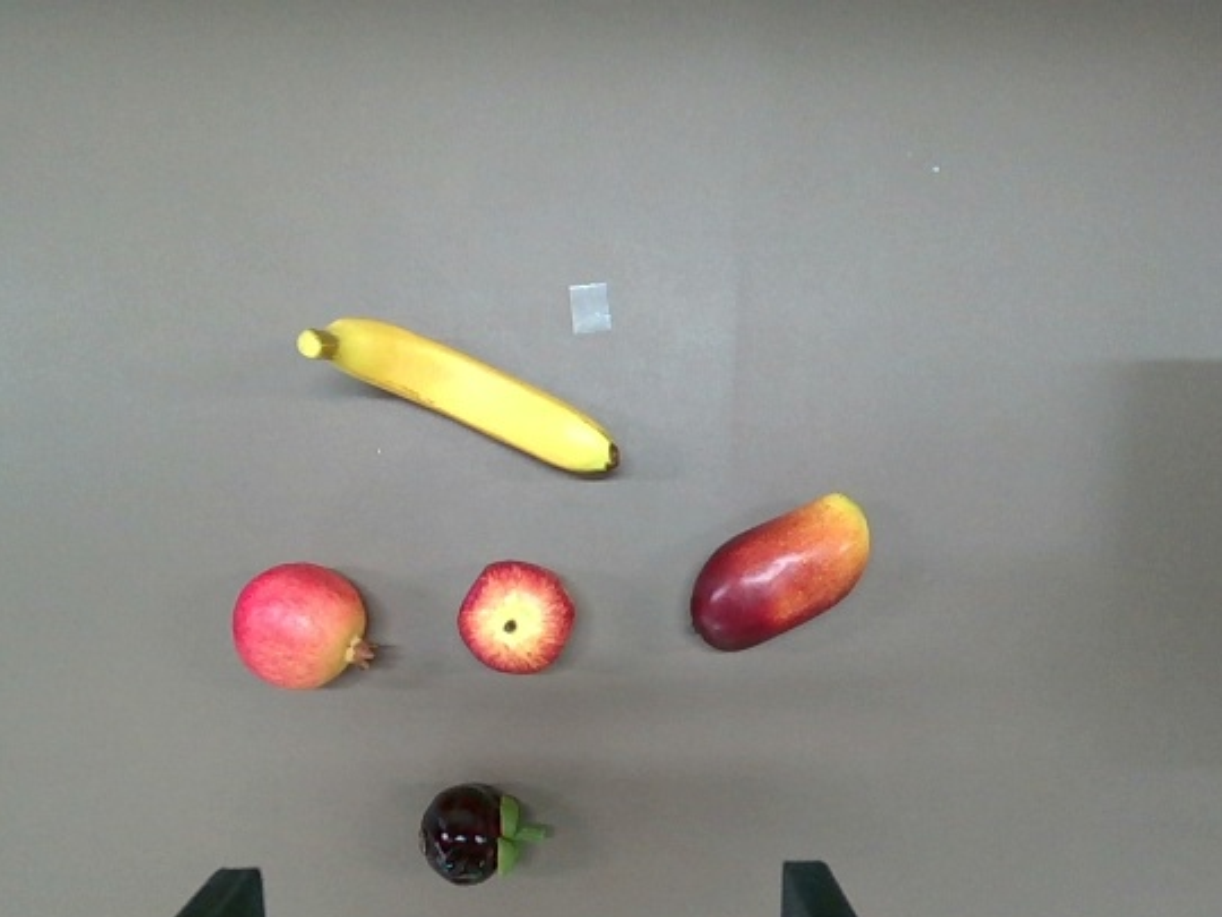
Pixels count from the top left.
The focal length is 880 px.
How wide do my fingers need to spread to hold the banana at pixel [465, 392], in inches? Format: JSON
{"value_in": 1.5}
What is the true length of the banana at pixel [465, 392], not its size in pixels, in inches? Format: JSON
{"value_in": 7.3}
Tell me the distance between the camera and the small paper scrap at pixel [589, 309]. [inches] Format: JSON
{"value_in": 21.7}
